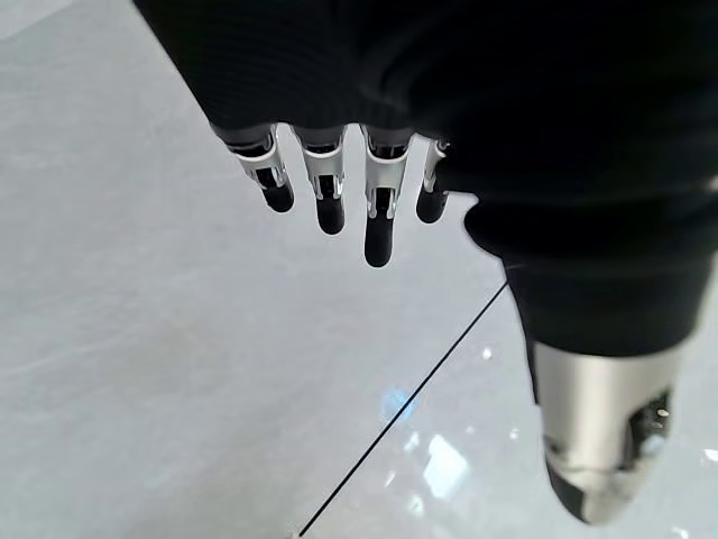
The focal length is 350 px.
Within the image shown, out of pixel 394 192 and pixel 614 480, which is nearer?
pixel 614 480

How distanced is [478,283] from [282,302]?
354 mm

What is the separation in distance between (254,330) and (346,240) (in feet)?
0.727

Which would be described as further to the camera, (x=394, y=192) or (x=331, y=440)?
(x=331, y=440)

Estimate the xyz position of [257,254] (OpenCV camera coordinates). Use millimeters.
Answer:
(-184, -60, 595)

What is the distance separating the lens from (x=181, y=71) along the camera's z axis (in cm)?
6.9

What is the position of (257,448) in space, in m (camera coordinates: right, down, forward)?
(-0.153, 0.224, 0.498)

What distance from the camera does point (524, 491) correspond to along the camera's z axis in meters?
0.542

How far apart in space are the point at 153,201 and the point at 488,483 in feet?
2.310

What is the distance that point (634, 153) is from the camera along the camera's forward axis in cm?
5.2

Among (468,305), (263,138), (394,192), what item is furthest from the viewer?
(468,305)

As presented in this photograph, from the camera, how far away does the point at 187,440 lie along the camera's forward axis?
19.15 inches

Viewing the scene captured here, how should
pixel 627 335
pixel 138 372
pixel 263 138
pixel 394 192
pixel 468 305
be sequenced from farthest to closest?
pixel 468 305 → pixel 138 372 → pixel 394 192 → pixel 263 138 → pixel 627 335

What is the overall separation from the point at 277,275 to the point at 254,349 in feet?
0.417

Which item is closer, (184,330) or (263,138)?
(263,138)

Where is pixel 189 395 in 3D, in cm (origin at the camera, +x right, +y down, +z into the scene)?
(-25.4, 15.2, 50.6)

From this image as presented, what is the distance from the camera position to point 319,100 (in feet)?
0.233

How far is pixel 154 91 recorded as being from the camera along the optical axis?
67.0 cm

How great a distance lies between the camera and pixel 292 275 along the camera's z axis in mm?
592

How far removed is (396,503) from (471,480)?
12.1 cm

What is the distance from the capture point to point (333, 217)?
0.177 meters

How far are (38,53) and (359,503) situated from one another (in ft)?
3.205

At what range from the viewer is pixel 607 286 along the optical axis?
6.1 cm
